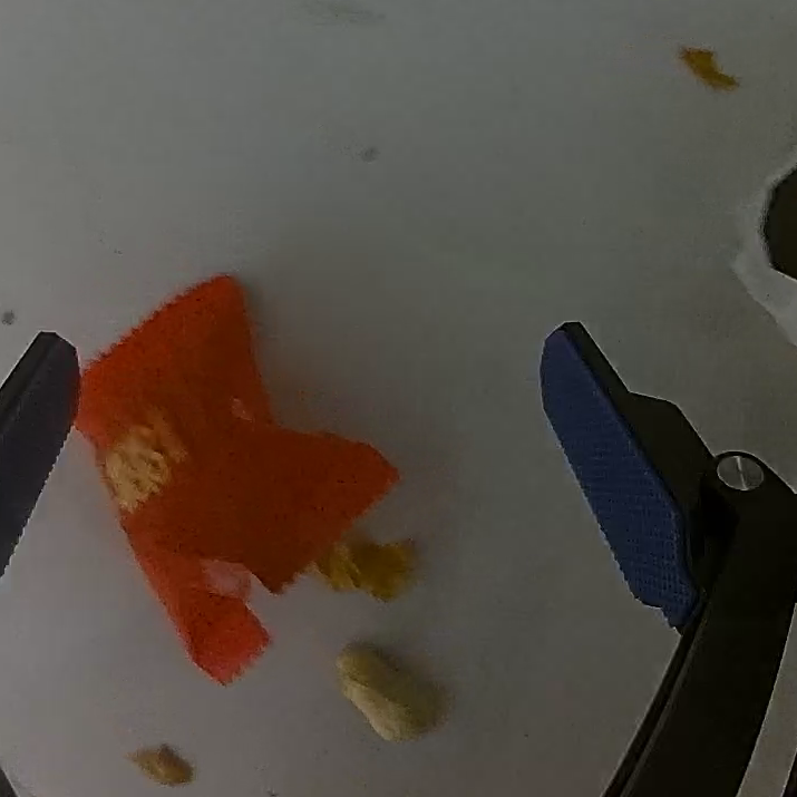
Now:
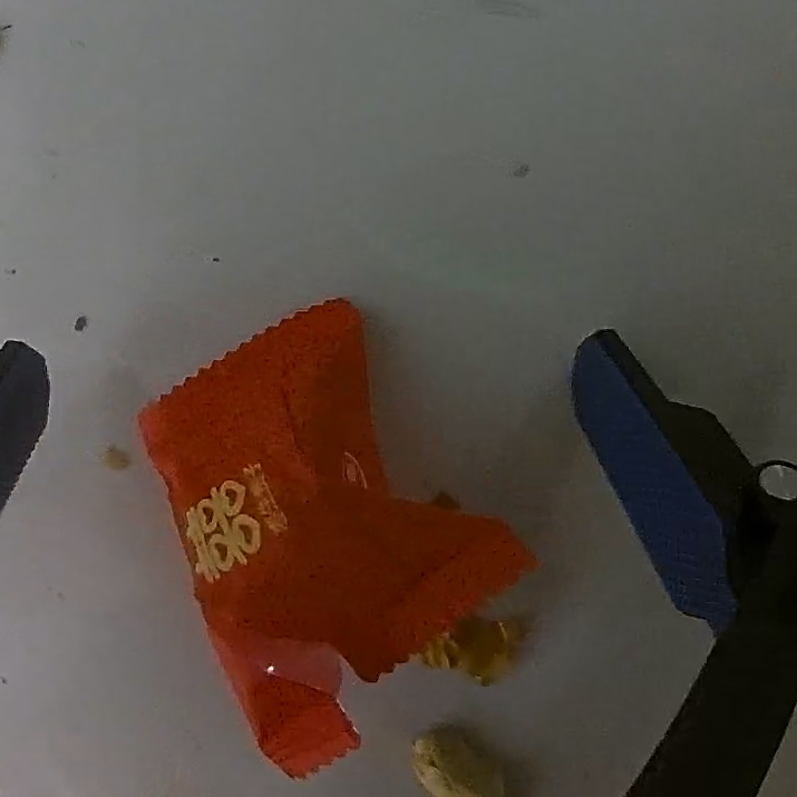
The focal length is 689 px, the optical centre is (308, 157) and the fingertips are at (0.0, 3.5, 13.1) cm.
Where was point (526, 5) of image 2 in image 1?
[376, 12]
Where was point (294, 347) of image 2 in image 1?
[189, 317]
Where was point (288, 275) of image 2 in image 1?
[180, 260]
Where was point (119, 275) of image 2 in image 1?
[38, 273]
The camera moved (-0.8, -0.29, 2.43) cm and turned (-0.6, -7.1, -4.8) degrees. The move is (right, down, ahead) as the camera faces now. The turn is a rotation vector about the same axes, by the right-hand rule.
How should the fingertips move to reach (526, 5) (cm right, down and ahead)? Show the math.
Same point in image 1: (376, 12)
Lens distortion: too large to triangulate
Depth by eye ≈ 14.5 cm
Right of the camera ≈ 4.8 cm
Down from the camera ≈ -3.4 cm
From the fingertips = (right, down, depth) - fingertips = (4.8, -3.4, 14.5) - (0.0, 3.5, 13.1) = (4.8, -6.9, 1.4) cm
Between the fingers? no
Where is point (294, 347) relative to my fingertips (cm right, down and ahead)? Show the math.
Same point in image 1: (189, 317)
Lens distortion: small
With the camera's turn undone = (189, 317) rotated by (0.6, 7.1, 4.8) degrees = (263, 300)
Parallax in y = 300 - 347 = -47 px
Pixels from centre = 300 - 157 = 143 px
Depth = (focal length * move down - pixels from centre * move ahead) / parallax = (689 * (-0.29) - 143 * 2.43) / (-47) = (-199.81 - 347.49) / (-47) = -547.3 / (-47) = 11.6 cm
Right of the camera = (x - centre x) * depth / focal length = (294 - 308) * 11.6 / 689 = -0.2 cm
Down from the camera = (y - centre y) * depth / focal length = (347 - 157) * 11.6 / 689 = 3.2 cm
From the fingertips = (right, down, depth) - fingertips = (-0.2, 3.2, 11.6) - (0.0, 3.5, 13.1) = (-0.2, -0.3, -1.5) cm
Between the fingers? yes
